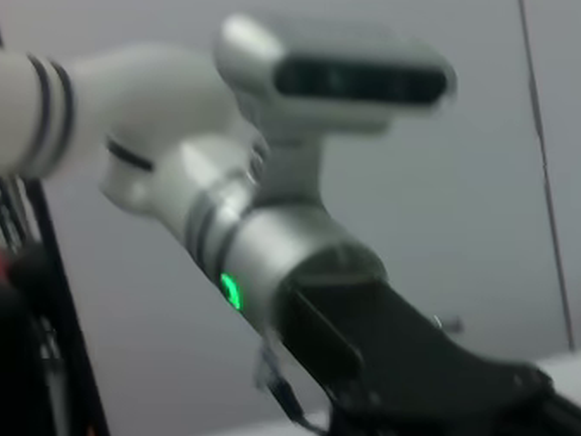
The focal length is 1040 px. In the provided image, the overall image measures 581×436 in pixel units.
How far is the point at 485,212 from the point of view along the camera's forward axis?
86.4 centimetres

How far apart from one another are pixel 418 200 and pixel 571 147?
13.3 cm

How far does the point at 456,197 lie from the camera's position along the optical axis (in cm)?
86.5

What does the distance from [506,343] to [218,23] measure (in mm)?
362

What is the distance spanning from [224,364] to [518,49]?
368mm

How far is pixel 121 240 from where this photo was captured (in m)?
0.907

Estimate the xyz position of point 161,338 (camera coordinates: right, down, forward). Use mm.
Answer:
(-113, 106, 923)

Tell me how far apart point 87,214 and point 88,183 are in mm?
28

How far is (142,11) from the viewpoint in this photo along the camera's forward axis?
0.869 metres

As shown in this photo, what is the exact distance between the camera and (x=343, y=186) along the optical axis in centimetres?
87.7

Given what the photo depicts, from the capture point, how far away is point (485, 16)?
2.722ft

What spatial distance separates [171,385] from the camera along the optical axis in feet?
3.057

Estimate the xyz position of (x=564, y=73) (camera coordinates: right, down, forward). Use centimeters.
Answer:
(22.0, -11.6, 83.0)

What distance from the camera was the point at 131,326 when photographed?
3.031ft

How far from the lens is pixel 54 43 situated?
0.885 meters

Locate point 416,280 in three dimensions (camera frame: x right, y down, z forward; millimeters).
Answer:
(107, 53, 885)

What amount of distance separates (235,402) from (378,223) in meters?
0.207

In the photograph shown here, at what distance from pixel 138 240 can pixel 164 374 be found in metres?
0.124
